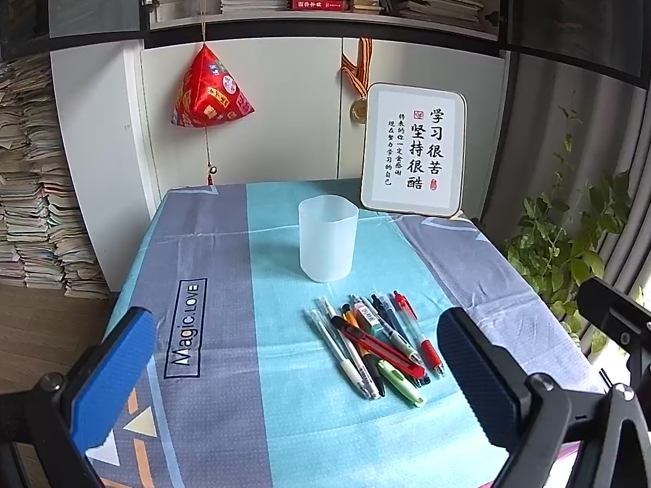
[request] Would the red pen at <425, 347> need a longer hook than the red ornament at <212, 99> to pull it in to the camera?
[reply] no
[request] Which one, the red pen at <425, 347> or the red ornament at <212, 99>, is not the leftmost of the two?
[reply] the red pen
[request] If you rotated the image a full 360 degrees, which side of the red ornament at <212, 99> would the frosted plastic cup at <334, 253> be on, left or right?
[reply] right
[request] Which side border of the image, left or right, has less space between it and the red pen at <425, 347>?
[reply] right
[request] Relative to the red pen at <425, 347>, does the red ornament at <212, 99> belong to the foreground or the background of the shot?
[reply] the background
